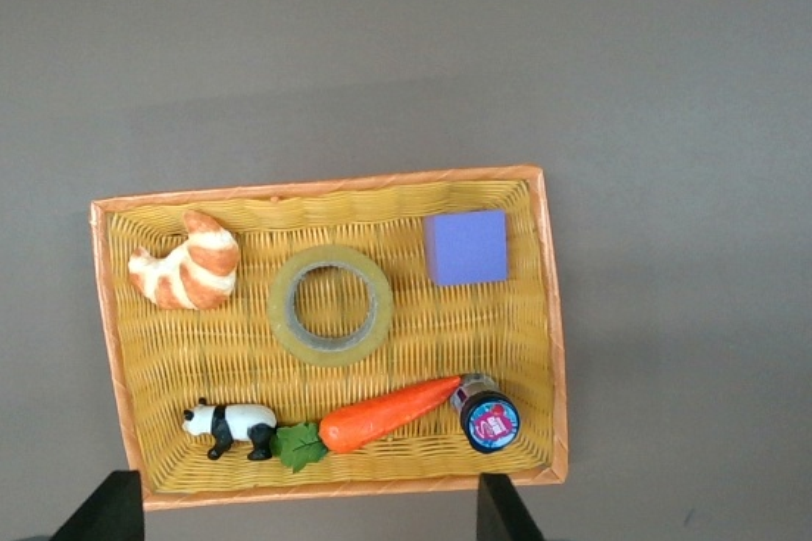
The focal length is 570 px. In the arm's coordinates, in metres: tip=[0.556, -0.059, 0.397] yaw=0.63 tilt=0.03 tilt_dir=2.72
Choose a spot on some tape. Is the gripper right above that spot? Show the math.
Tape: pixel (317, 350)
Going straight down, the gripper lands at: (343, 330)
Error right in the image: about -0.022 m
Error up in the image: about -0.012 m
Image right, in the arm's axes = (cos(yaw), sin(yaw)) = (cos(0.63), sin(0.63)) = (0.808, 0.589)
Image up, in the arm's axes = (-sin(yaw), cos(yaw)) = (-0.589, 0.808)
Move = error right * image right + error up * image up = -0.022 * (0.808, 0.589) + (-0.012) * (-0.589, 0.808) = (-0.011, -0.023) m
New position = tip + move = (0.556, -0.059) + (-0.011, -0.023) = (0.545, -0.082) m
Distance to move = sqrt((-0.011)^2 + (-0.023)^2) = 0.025 m
Lined up (within 0.02 m)? 0.025 >= 0.02, so no
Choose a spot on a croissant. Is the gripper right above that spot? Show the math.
Croissant: pixel (196, 277)
Going straight down, the gripper lands at: (343, 330)
Error right in the image: about -0.129 m
Error up in the image: about 0.058 m
Image right, in the arm's axes = (cos(yaw), sin(yaw)) = (cos(0.63), sin(0.63)) = (0.808, 0.589)
Image up, in the arm's axes = (-sin(yaw), cos(yaw)) = (-0.589, 0.808)
Move = error right * image right + error up * image up = -0.129 * (0.808, 0.589) + 0.058 * (-0.589, 0.808) = (-0.138, -0.029) m
New position = tip + move = (0.556, -0.059) + (-0.138, -0.029) = (0.418, -0.088) m
Distance to move = sqrt((-0.138)^2 + (-0.029)^2) = 0.141 m
Lined up (within 0.02 m)? 0.141 >= 0.02, so no
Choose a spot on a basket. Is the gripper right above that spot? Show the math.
Basket: pixel (172, 357)
Going straight down, the gripper lands at: (343, 330)
Error right in the image: about -0.169 m
Error up in the image: about -0.023 m
Image right, in the arm's axes = (cos(yaw), sin(yaw)) = (cos(0.63), sin(0.63)) = (0.808, 0.589)
Image up, in the arm's axes = (-sin(yaw), cos(yaw)) = (-0.589, 0.808)
Move = error right * image right + error up * image up = -0.169 * (0.808, 0.589) + (-0.023) * (-0.589, 0.808) = (-0.123, -0.118) m
New position = tip + move = (0.556, -0.059) + (-0.123, -0.118) = (0.433, -0.177) m
Distance to move = sqrt((-0.123)^2 + (-0.118)^2) = 0.170 m
Lined up (within 0.02 m)? 0.170 >= 0.02, so no
